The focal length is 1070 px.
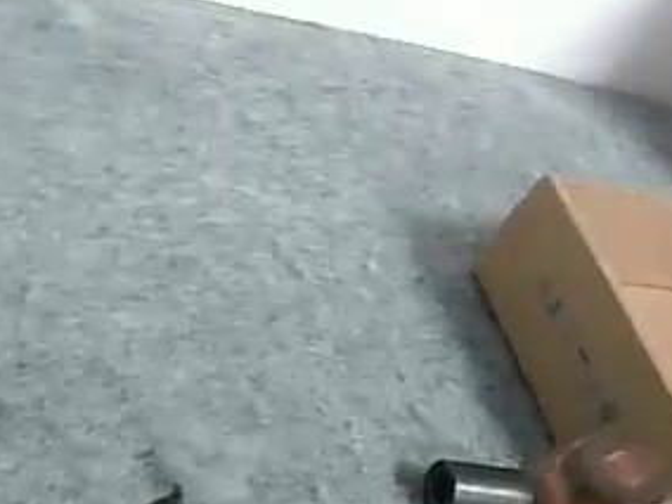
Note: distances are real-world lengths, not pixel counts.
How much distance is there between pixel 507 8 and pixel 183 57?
192 millimetres

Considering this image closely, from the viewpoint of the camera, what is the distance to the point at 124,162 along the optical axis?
1.244 ft

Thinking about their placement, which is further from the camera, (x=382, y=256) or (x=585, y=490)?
(x=382, y=256)

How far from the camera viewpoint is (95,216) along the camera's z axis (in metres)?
0.351

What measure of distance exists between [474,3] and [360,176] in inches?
5.85

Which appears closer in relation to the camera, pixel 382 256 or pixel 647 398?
pixel 647 398

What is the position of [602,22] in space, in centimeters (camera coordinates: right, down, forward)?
(13.8, -11.8, 58.7)

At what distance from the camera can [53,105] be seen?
0.382m

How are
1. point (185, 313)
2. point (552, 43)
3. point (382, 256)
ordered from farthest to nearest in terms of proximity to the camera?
point (552, 43) → point (382, 256) → point (185, 313)

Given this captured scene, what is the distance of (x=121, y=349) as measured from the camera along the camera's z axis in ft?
1.030

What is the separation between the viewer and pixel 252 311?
1.158 feet

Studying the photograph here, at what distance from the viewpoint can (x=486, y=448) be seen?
35.8cm

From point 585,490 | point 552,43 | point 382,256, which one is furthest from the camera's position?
point 552,43

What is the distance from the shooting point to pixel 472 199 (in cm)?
47.2

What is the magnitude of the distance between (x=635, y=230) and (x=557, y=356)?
8.9cm

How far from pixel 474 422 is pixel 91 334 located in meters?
0.135

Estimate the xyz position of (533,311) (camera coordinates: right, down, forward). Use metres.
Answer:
(0.072, 0.022, 0.396)

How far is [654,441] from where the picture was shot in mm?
341

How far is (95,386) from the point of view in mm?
299

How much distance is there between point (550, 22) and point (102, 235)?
0.314 meters

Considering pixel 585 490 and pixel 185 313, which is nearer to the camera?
pixel 585 490

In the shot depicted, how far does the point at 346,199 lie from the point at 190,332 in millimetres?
116

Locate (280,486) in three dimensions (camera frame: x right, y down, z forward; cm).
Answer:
(-1.6, 6.8, 30.4)
